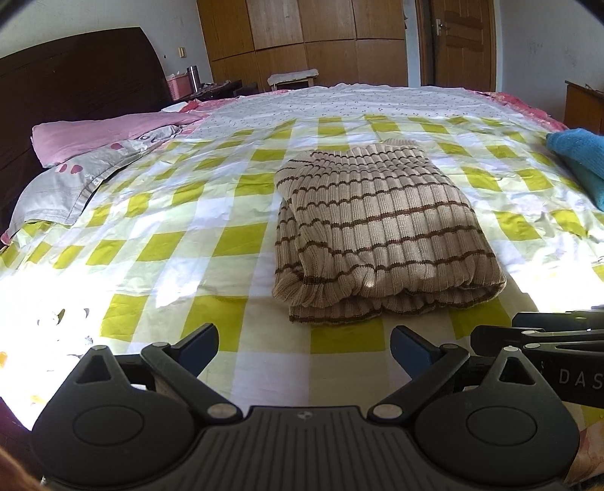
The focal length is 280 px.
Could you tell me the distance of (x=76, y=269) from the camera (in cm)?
32.0

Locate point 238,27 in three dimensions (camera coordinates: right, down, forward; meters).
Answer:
(-0.545, -1.965, 1.687)

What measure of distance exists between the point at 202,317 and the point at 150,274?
0.349 ft

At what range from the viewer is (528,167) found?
0.353m

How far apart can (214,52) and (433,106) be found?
2.122 metres

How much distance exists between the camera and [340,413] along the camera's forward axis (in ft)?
0.196

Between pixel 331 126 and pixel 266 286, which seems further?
pixel 331 126

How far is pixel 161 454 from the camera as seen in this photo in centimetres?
4.3

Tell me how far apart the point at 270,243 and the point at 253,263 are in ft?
0.105

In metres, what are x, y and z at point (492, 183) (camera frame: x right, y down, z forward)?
(0.280, -0.118, 0.340)

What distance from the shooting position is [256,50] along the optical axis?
184.3 cm

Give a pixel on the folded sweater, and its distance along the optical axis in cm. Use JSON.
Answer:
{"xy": [378, 230], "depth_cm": 21.6}

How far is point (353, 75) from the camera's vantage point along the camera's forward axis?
6.341 feet

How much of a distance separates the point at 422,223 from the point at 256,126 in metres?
0.654

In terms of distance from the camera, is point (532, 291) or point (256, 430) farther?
point (532, 291)

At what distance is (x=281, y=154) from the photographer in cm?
46.6

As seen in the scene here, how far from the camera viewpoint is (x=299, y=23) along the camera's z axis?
165.7 cm

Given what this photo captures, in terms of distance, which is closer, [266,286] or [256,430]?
[256,430]
